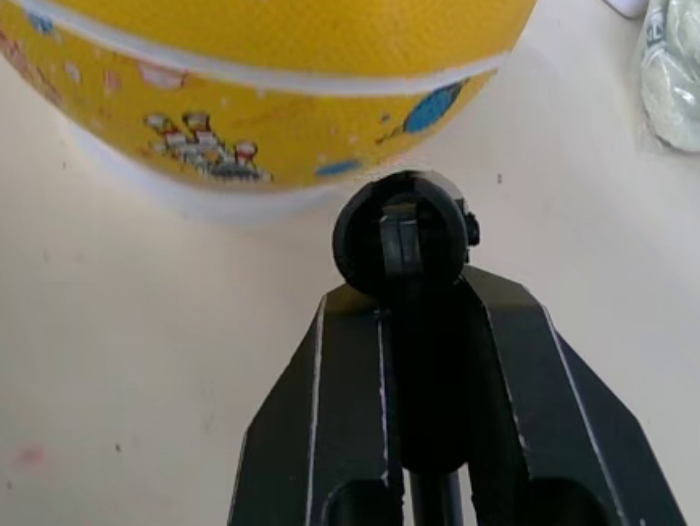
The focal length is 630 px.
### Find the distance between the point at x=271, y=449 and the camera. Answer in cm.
6.4 cm.

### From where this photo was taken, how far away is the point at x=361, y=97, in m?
0.132 m.

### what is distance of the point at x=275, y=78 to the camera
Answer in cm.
12.3 cm.

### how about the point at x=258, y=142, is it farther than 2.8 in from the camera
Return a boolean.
True

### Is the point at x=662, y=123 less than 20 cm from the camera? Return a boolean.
False

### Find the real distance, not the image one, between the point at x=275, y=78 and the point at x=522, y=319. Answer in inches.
2.9 in.

